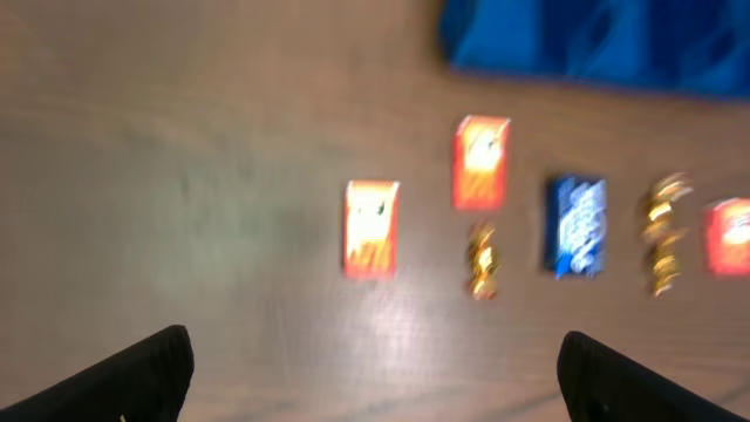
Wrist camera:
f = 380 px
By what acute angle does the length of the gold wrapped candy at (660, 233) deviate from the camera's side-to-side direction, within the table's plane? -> ~78 deg
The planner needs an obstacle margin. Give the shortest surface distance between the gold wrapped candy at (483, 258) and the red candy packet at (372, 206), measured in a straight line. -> ~6.0cm
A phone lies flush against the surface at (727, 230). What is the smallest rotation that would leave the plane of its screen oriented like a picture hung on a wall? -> ~89 deg
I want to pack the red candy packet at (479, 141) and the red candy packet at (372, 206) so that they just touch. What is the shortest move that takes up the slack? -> ~4.5cm
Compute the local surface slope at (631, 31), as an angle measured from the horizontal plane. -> ~2 deg
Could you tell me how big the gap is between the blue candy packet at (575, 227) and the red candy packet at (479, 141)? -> ~3.7cm
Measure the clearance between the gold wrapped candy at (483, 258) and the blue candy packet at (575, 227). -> ~4.3cm
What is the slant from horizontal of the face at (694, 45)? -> ~30 deg
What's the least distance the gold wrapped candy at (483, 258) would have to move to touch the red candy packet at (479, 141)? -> ~1.3cm
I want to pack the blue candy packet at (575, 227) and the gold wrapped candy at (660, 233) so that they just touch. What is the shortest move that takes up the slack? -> ~4.0cm
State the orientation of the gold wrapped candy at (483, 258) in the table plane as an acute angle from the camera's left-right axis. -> ~89 deg
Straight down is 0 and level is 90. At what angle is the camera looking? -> ~12 deg
